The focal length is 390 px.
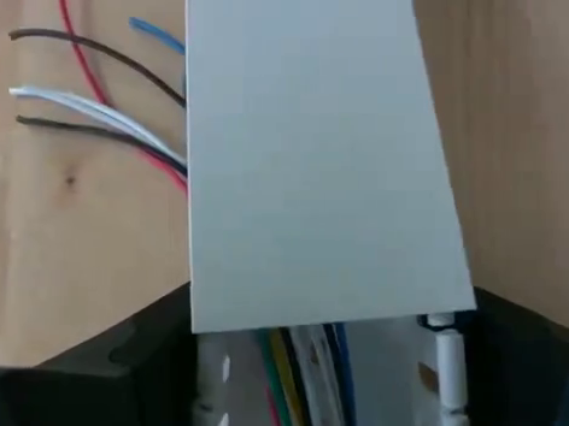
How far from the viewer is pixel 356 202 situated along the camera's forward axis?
3.11 inches

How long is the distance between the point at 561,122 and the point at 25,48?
193 millimetres

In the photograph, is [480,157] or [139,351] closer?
[139,351]

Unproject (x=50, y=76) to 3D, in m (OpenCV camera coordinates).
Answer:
(-0.086, -0.050, 0.142)

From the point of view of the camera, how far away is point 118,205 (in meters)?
0.132

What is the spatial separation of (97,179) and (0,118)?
0.146 ft

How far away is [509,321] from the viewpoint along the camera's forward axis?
0.071 metres

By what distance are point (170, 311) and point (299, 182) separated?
0.120 ft

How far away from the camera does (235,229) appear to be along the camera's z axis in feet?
0.254

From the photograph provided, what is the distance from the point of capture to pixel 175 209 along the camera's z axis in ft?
0.429

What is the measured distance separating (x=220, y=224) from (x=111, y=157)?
0.254ft

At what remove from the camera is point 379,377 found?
0.374 ft

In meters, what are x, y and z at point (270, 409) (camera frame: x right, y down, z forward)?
(-0.004, 0.058, 0.113)

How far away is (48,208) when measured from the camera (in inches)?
5.22

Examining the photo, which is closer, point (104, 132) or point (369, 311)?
point (369, 311)

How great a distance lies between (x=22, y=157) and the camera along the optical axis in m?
0.136

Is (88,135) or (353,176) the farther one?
(88,135)
